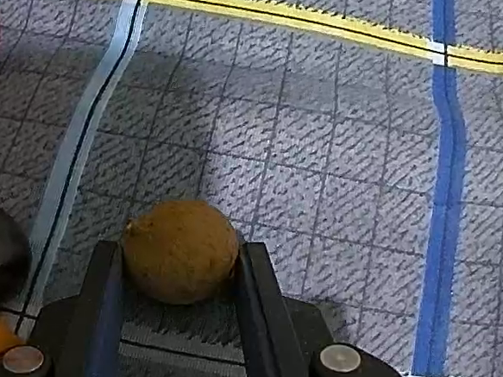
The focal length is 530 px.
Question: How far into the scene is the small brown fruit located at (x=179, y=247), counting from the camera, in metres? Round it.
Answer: Somewhere near 0.11 m.

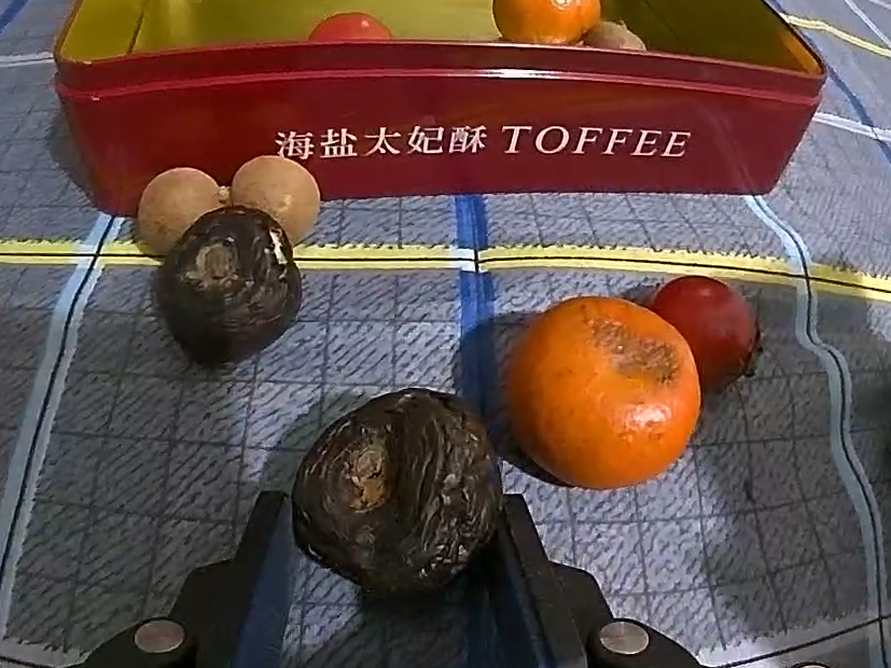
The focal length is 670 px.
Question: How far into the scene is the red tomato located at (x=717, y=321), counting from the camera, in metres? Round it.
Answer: Somewhere near 0.14 m.

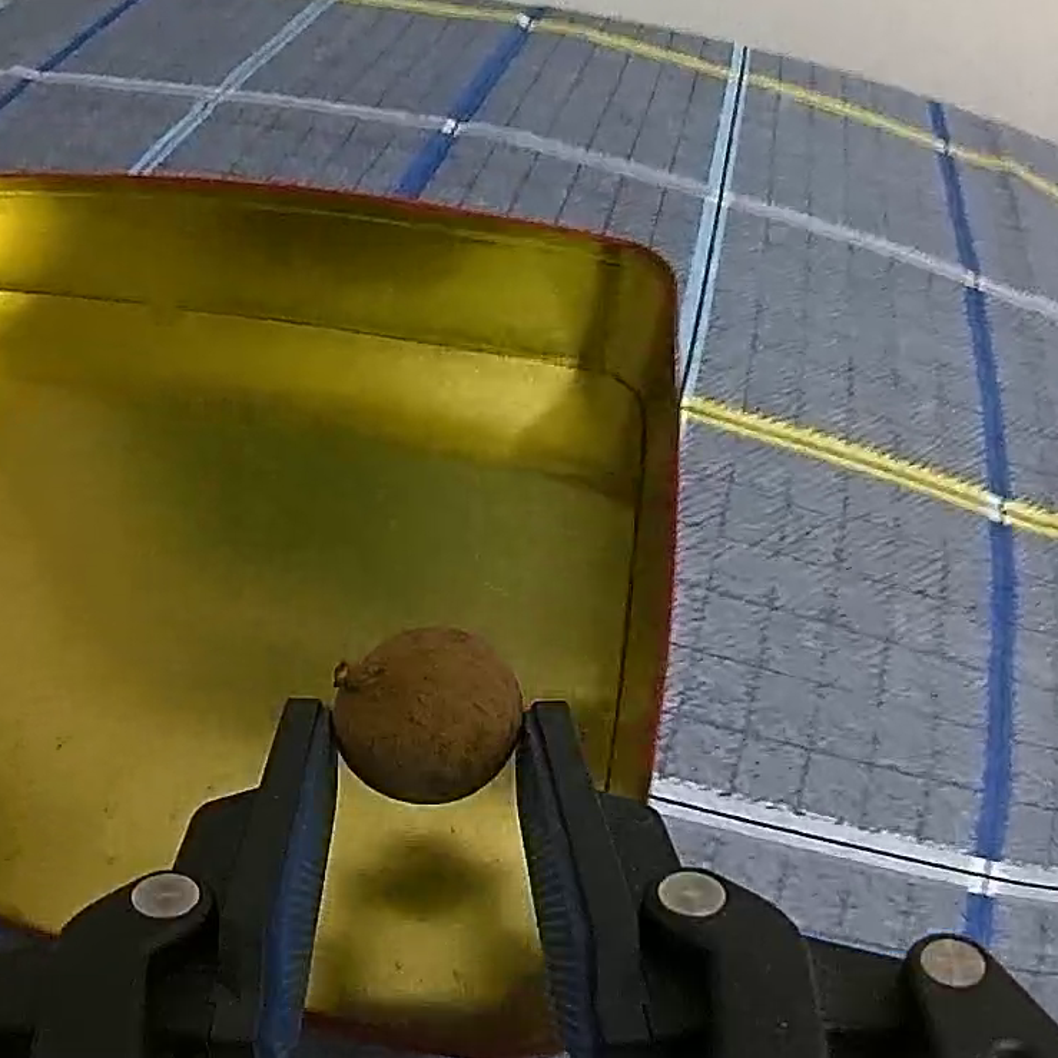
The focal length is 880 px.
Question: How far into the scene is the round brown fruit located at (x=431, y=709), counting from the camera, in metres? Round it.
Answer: Somewhere near 0.11 m.

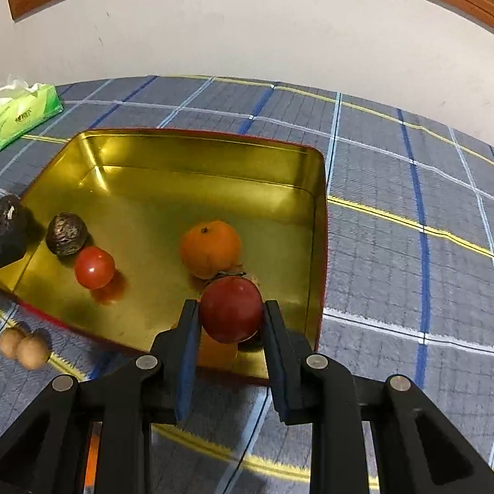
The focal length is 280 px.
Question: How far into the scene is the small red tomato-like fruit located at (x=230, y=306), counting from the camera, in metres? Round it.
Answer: Somewhere near 0.11 m.

